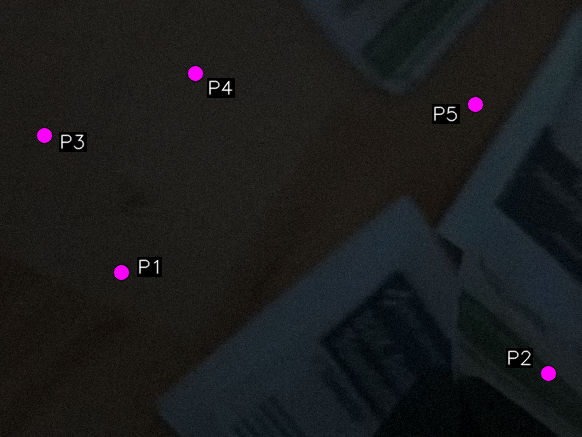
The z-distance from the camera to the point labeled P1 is 4.1 in.
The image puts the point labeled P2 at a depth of 5.4 in.
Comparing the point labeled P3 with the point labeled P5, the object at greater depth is the point labeled P5.
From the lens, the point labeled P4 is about 4.2 in away.
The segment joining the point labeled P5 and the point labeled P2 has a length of 2.4 in.
